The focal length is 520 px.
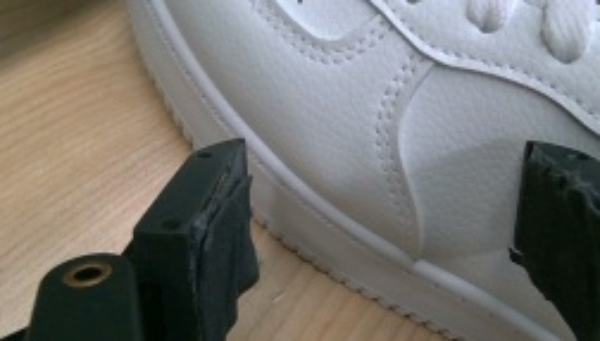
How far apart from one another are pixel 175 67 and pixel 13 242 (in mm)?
60

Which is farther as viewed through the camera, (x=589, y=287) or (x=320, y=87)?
(x=320, y=87)

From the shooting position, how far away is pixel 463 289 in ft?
0.378

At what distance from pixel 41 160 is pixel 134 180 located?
0.025 m

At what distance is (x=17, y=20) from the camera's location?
0.531ft

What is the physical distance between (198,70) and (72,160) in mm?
45

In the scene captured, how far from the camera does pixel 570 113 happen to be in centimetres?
9.2

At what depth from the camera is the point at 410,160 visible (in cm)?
11.2

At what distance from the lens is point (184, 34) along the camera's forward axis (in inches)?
5.31

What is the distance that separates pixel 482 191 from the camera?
9.6cm

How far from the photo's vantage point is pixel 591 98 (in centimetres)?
9.2

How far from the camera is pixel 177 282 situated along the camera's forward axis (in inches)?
2.81

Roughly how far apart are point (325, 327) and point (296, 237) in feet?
0.085

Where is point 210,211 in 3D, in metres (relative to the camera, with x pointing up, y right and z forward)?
(-0.006, -0.013, 0.080)

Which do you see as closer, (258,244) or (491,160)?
(491,160)

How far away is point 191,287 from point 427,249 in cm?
6.6

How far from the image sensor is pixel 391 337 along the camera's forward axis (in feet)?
0.469

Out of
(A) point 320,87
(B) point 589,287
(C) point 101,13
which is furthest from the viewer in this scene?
(C) point 101,13

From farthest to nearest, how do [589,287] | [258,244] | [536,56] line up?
[258,244], [536,56], [589,287]

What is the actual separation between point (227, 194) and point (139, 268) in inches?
0.81

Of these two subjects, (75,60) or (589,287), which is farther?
(75,60)

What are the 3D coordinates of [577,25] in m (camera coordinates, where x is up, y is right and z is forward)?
(0.027, 0.051, 0.091)

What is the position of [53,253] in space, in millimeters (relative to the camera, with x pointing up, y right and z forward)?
(-21, -62, 135)
